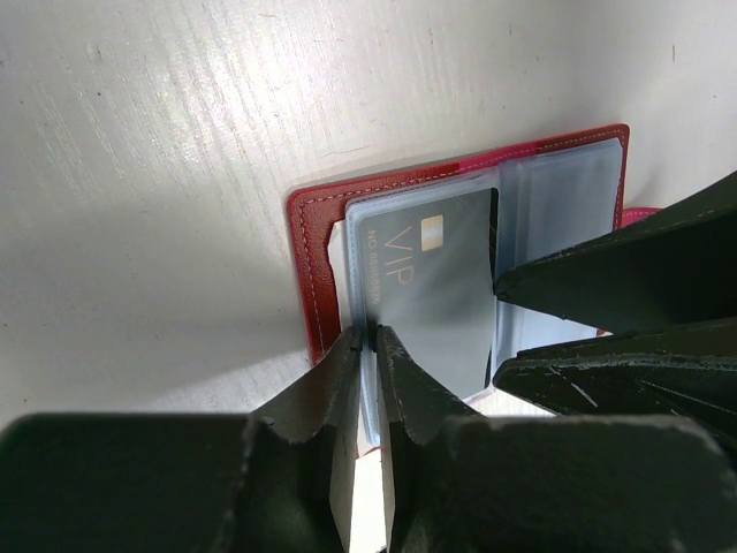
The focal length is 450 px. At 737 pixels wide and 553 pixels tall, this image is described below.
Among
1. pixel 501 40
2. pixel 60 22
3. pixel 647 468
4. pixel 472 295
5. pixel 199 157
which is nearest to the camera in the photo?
pixel 647 468

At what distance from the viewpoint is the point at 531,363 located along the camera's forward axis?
13.3cm

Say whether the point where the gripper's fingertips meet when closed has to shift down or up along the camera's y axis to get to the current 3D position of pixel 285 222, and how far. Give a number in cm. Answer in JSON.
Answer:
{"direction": "up", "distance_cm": 3.4}

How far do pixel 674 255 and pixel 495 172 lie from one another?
63 mm

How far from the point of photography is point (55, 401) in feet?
0.356

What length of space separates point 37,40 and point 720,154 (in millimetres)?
301

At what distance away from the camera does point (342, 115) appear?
0.125 meters

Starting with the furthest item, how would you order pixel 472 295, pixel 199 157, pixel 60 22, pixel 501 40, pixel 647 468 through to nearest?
pixel 472 295 → pixel 501 40 → pixel 199 157 → pixel 60 22 → pixel 647 468

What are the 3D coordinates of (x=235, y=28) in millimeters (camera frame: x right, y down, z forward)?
(-31, -59, 104)

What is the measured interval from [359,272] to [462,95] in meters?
0.066

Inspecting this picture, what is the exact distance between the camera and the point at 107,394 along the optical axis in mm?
114

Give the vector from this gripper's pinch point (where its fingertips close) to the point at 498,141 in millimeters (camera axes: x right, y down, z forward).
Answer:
(46, -67, 9)

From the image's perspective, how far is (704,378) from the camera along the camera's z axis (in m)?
0.112

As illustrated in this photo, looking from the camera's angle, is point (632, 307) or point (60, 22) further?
point (632, 307)

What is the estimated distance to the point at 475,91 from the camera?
0.146 m

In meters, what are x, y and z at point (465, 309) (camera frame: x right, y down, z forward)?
(0.035, 0.009, 0.167)

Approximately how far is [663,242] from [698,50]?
0.408 ft

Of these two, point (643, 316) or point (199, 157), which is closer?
point (199, 157)

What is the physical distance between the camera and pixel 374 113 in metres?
0.130

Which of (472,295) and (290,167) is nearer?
(290,167)

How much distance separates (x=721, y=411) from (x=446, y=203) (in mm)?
94

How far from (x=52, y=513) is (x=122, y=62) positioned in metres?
0.095

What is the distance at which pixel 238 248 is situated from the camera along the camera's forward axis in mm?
121

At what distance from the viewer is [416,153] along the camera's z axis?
142mm

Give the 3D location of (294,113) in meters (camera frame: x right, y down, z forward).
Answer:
(-0.020, -0.044, 0.117)

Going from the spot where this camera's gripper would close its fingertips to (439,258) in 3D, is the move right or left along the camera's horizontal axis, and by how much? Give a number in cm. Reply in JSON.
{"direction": "right", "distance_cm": 2.5}

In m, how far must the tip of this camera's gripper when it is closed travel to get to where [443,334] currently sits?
0.032
